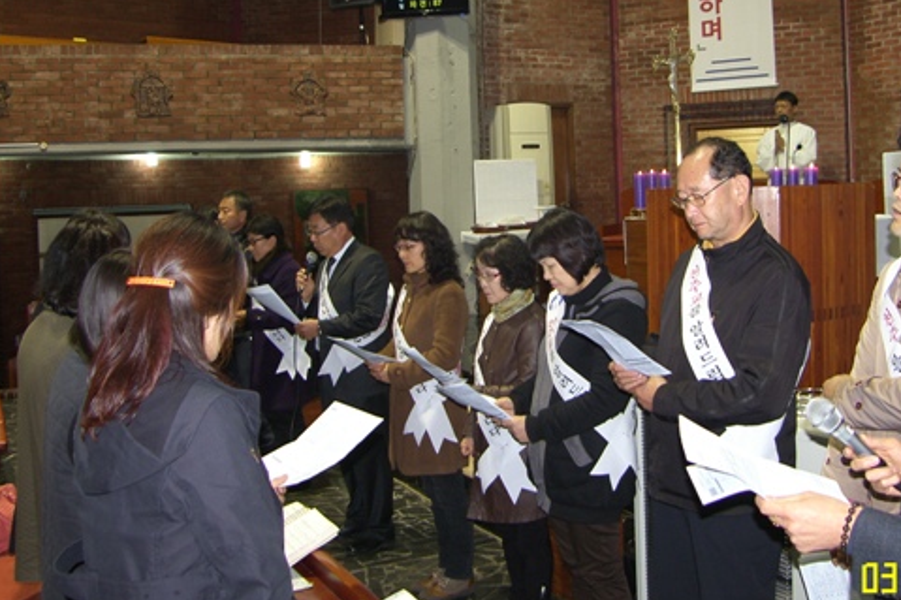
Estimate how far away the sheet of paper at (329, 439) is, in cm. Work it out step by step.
Opposite edges: (273, 485), (367, 412)
Physical span ≈ 24.4 cm
Apparent span = √((367 - 273)² + (485 - 412)²) = 119 px
Focal length ≈ 970 px
Depth = focal length · physical span / apparent span = 970 · 24.4 / 119 = 198.9 cm
